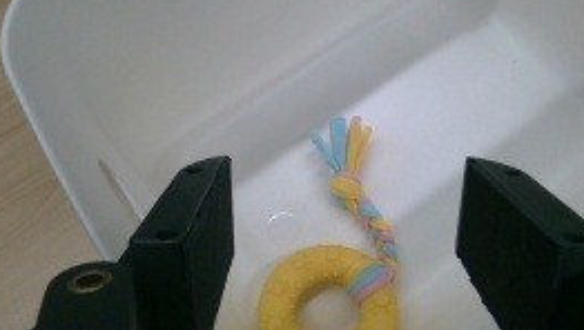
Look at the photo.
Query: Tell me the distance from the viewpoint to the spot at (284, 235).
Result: 27.5 cm
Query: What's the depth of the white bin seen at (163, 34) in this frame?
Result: 22.8 cm
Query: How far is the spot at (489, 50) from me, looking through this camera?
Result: 31.2 cm
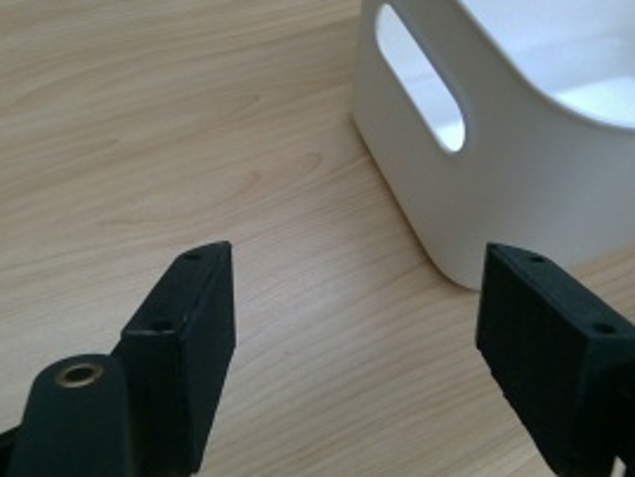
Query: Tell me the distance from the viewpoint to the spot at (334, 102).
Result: 35.8 cm
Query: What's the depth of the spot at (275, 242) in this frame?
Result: 30.0 cm
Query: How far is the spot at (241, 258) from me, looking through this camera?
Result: 29.3 cm
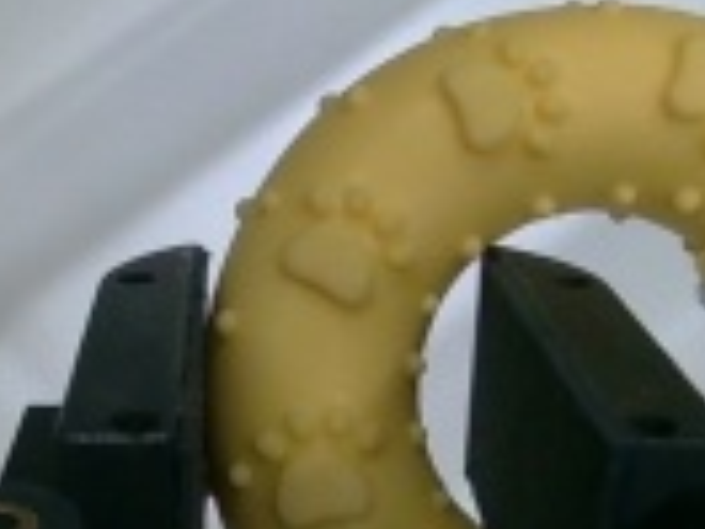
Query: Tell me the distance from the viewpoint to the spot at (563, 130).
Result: 8.2 cm
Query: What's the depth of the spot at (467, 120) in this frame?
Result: 8.1 cm
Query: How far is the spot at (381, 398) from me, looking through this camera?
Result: 8.1 cm
